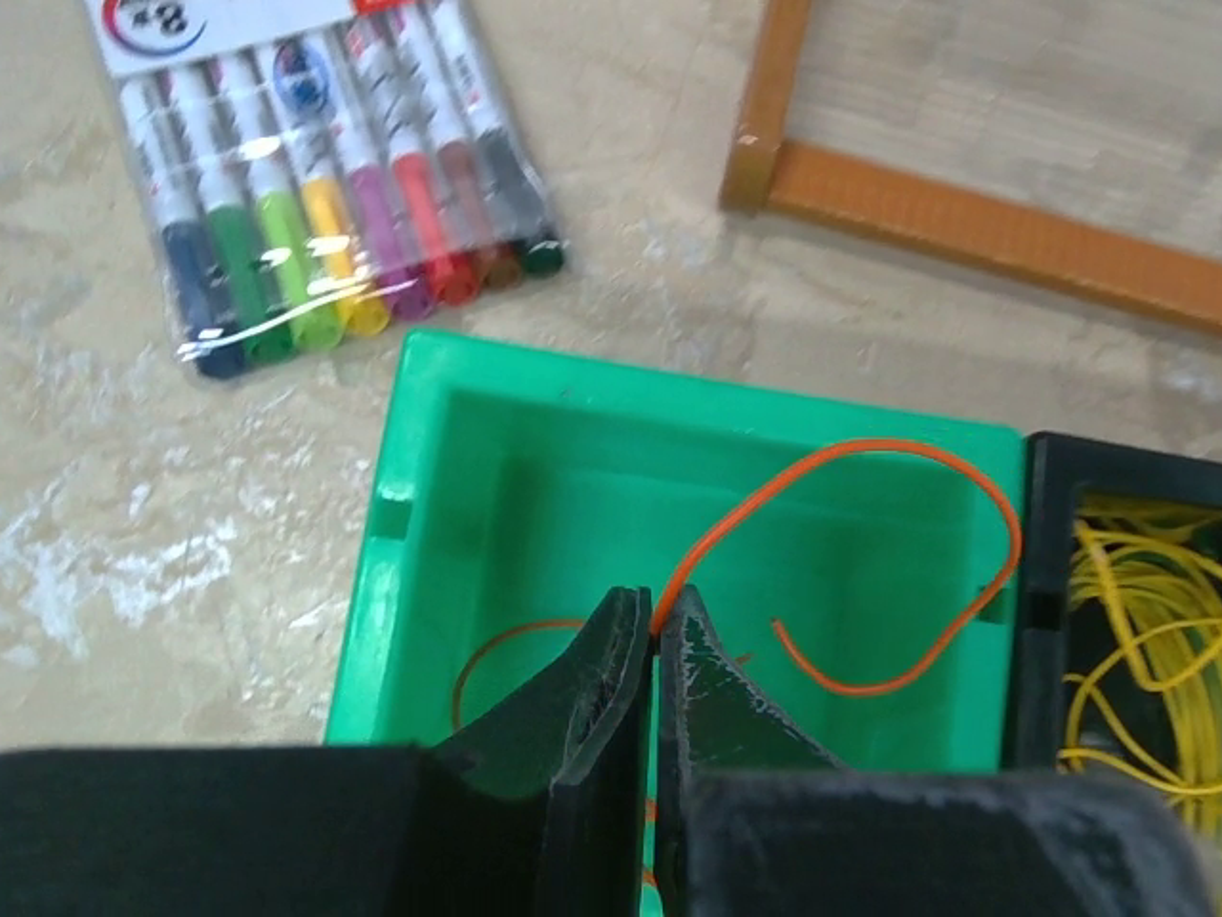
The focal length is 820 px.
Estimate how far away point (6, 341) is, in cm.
21.5
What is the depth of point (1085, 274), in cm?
23.0
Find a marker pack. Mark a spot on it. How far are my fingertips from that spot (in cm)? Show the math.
Where the fingertips would meet: pixel (658, 605), depth: about 14.8 cm
Marker pack: pixel (342, 186), depth: about 22.0 cm
Forward = object depth - fingertip depth = 22.0 - 14.8 = 7.2 cm
Right of the fingertips: about -8.9 cm
Down from the fingertips: about -10.0 cm
Total distance = sqrt(forward^2 + right^2 + down^2) = sqrt(7.2^2 + (-8.9)^2 + (-10.0)^2) = 15.2 cm
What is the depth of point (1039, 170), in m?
0.258
